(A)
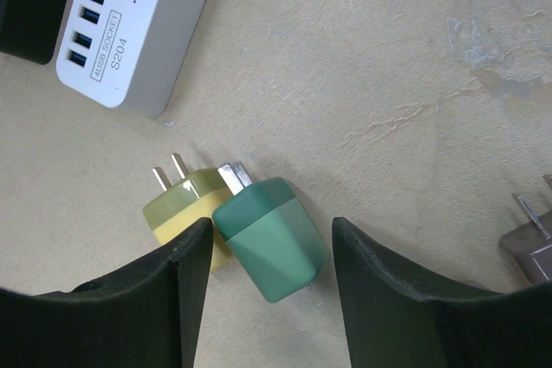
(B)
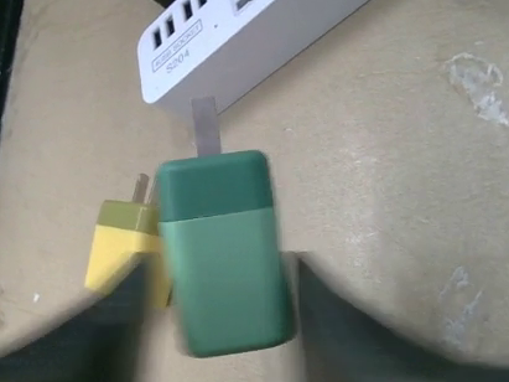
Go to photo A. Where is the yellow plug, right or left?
left
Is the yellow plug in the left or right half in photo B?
left
